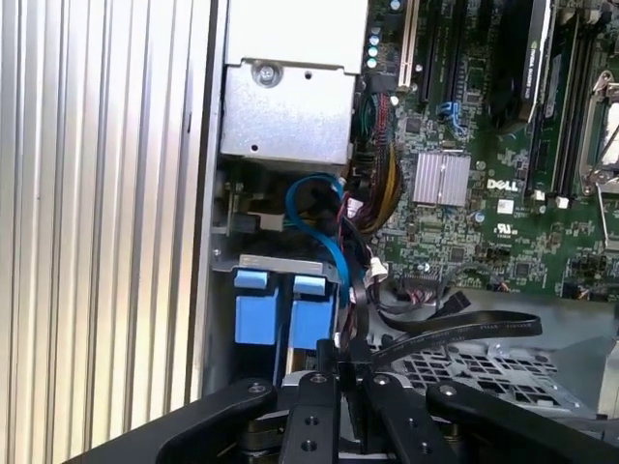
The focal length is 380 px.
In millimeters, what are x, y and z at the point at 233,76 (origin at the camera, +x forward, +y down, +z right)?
(183, -77, -37)

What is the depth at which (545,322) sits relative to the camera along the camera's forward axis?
0.35 m

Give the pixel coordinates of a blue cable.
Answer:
(332,246)

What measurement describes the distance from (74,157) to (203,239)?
25.1 centimetres

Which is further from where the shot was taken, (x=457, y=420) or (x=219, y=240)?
(x=219, y=240)

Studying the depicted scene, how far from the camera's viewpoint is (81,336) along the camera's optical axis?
37.1cm

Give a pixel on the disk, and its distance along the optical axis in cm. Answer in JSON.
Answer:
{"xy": [311, 313], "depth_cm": 20.2}

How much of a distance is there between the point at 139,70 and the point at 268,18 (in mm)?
225

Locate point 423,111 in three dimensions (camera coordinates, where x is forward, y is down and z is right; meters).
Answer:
(0.319, -0.104, 0.095)

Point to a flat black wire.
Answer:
[464,328]

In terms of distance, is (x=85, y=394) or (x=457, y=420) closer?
(x=457, y=420)

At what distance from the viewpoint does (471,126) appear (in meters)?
0.32

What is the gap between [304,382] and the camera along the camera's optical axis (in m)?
0.12

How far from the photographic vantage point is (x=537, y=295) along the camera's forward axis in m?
0.33

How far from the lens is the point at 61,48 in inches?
13.74

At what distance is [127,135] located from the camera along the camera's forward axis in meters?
0.35

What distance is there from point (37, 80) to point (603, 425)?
533 mm

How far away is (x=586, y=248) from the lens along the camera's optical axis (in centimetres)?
32.6

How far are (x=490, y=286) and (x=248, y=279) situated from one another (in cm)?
23.2
